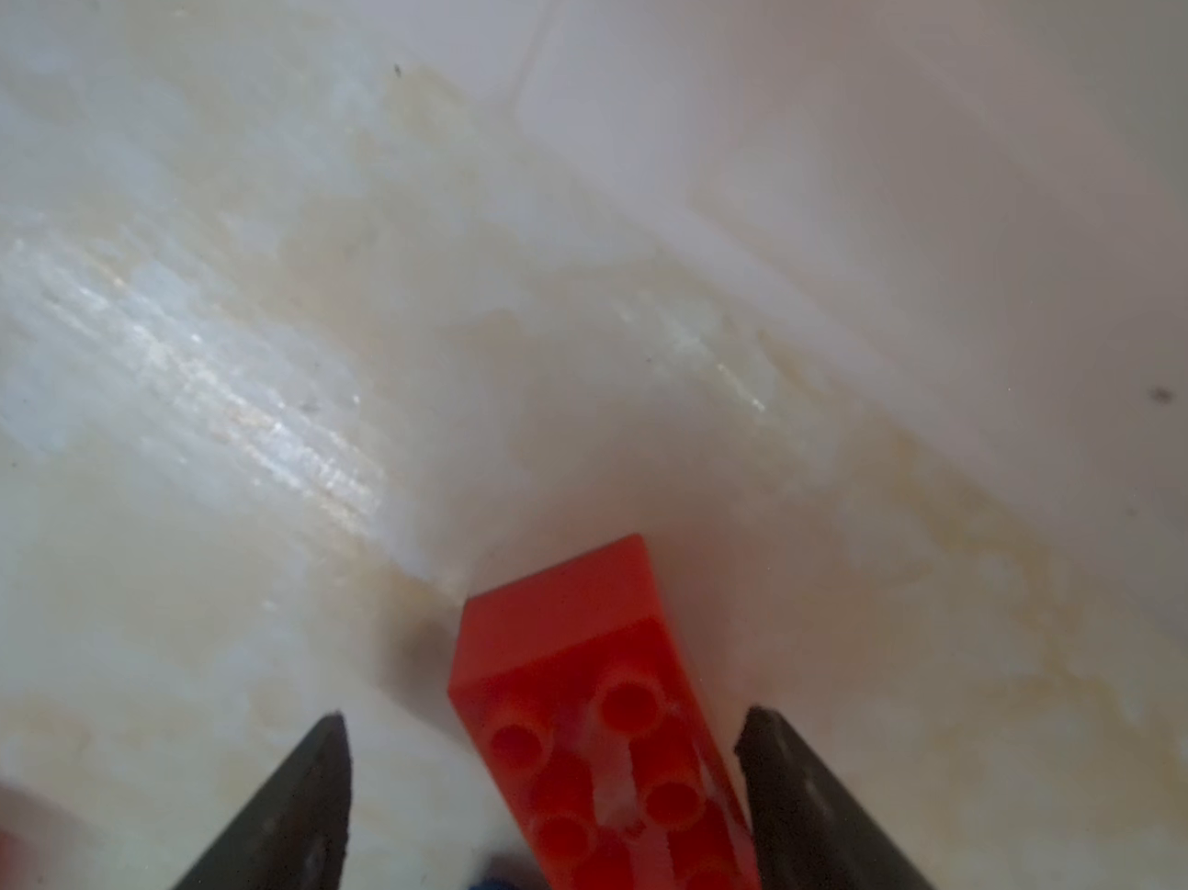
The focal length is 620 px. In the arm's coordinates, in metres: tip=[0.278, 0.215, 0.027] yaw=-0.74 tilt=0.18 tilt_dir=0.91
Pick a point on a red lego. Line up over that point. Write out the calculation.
Red lego: at (571, 686)
Spot straight below the gripper: (537, 752)
Gap right in the picture ≈ 0.005 m
Gap up in the picture ≈ 0.017 m
Picture right, in the arm's axes = (cos(yaw), sin(yaw)) = (cos(-0.74), sin(-0.74)) = (0.738, -0.674)
Picture up, in the arm's axes = (-sin(yaw), cos(yaw)) = (0.674, 0.738)
Move = gap right × picture right + gap up × picture up = 0.005 × (0.738, -0.674) + 0.017 × (0.674, 0.738) = (0.015, 0.009) m
Goal = tip + move = (0.278, 0.215) + (0.015, 0.009) = (0.293, 0.224) m
Distance to move = √(0.015² + 0.009²) = 0.017 m
Lined up already (within 0.02 m)? 0.017 < 0.02, so yes
